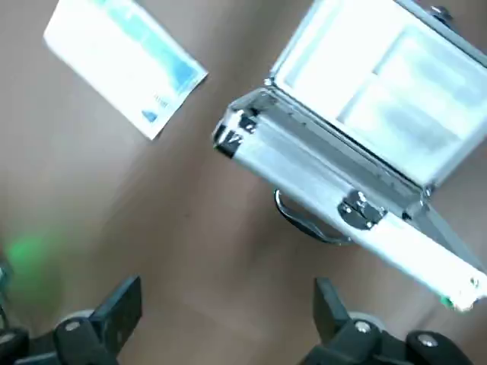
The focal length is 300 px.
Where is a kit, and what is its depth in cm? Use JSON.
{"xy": [342, 190], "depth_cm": 21.9}
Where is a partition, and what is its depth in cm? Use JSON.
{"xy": [365, 94], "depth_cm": 37.8}
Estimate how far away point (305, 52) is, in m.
0.360
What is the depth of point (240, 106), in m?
0.224
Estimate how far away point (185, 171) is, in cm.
51.6
